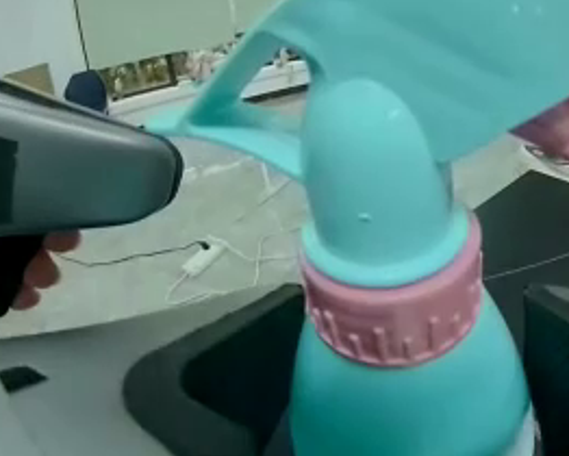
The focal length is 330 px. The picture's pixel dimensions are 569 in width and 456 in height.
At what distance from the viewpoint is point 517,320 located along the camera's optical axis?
19.3cm

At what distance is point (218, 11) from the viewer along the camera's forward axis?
346.8cm

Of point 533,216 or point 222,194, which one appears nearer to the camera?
point 533,216

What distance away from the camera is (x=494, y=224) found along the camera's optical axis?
10.44 inches

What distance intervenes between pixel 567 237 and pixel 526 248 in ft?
0.14

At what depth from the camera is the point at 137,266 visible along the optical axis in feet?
5.69

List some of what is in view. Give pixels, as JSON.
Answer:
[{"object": "bottle", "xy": [383, 413]}]

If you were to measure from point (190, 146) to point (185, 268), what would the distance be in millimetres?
1693

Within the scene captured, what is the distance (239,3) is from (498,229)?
165.40 inches

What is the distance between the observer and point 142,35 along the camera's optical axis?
3426mm

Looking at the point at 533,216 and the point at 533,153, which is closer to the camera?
the point at 533,216

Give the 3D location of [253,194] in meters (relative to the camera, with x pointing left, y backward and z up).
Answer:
(0.186, -2.021, 0.192)

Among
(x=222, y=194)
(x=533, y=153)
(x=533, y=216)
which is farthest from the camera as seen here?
(x=222, y=194)

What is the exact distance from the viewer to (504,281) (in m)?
0.22

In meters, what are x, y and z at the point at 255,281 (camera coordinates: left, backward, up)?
(0.118, -1.422, -0.212)

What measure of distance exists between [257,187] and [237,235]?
45.4 centimetres

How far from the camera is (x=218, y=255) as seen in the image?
1619 mm

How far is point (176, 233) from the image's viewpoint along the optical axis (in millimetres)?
1869
